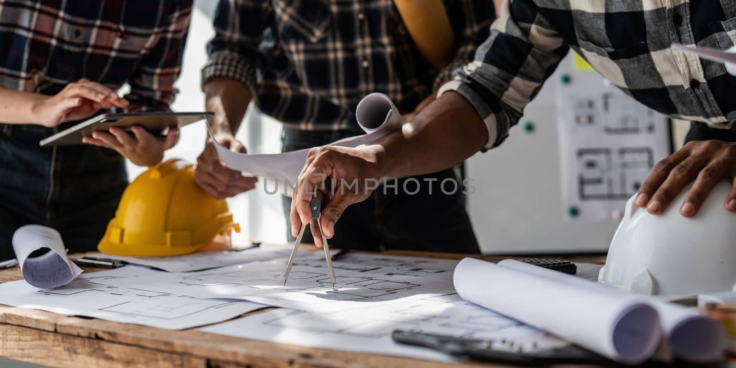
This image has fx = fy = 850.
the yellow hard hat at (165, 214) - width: 0.21 m
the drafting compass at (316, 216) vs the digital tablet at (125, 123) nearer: the drafting compass
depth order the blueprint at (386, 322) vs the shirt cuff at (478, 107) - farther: the shirt cuff
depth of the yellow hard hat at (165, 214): 1.43 m
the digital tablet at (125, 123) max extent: 0.29 m
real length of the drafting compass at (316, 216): 0.13 m
